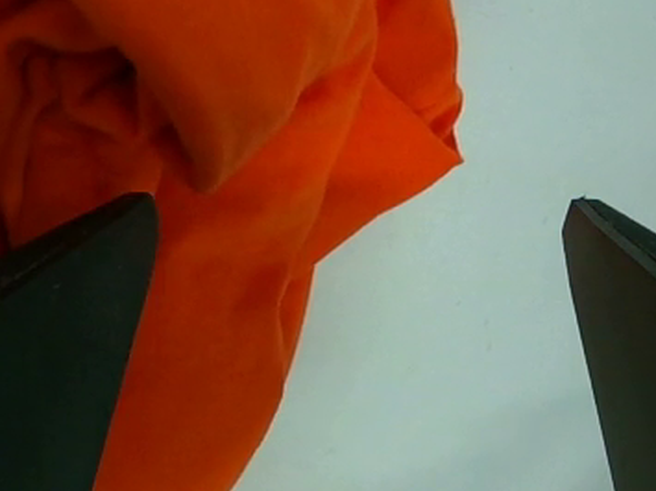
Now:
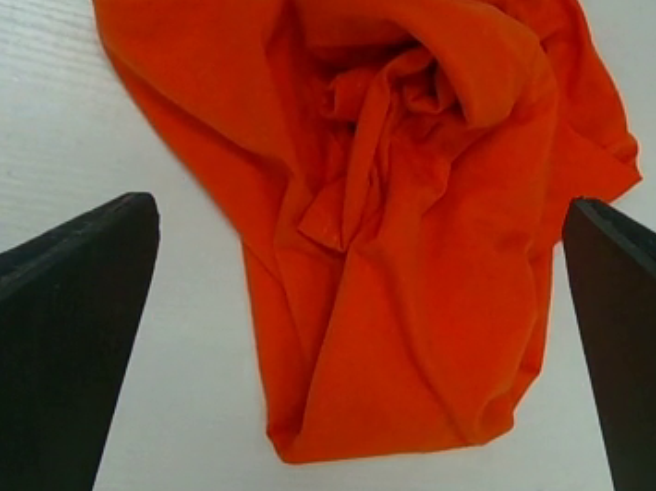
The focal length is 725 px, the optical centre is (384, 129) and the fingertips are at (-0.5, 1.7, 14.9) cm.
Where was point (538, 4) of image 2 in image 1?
out of view
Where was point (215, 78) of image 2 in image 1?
out of view
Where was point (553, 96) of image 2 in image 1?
[368, 52]
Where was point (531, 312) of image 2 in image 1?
[276, 393]
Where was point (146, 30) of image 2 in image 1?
out of view
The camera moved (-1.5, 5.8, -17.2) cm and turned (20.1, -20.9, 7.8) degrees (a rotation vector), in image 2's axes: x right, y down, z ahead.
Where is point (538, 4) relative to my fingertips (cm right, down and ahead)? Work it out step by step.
In image 1: out of view, so can't triangulate
Depth ≈ 38.7 cm
Right of the camera = (x − centre x) × depth ÷ focal length = (538 − 384) × 38.7 ÷ 725 = 8.2 cm
Down from the camera = (y − centre y) × depth ÷ focal length = (4 − 129) × 38.7 ÷ 725 = -6.7 cm
Offset = (right, down, depth) − fingertips = (8.2, -6.7, 38.7) − (-0.5, 1.7, 14.9) = (8.7, -8.4, 23.8) cm
If I closed now, would that point be between the fingertips? no
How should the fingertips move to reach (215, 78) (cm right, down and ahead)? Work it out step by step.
In image 1: out of view, so can't triangulate
Depth ≈ 30.0 cm
Right of the camera = (x − centre x) × depth ÷ focal length = (215 − 384) × 30.0 ÷ 725 = -7.0 cm
Down from the camera = (y − centre y) × depth ÷ focal length = (78 − 129) × 30.0 ÷ 725 = -2.1 cm
Offset = (right, down, depth) − fingertips = (-7.0, -2.1, 30.0) − (-0.5, 1.7, 14.9) = (-6.5, -3.8, 15.1) cm
If I closed now, would that point be between the fingertips? no
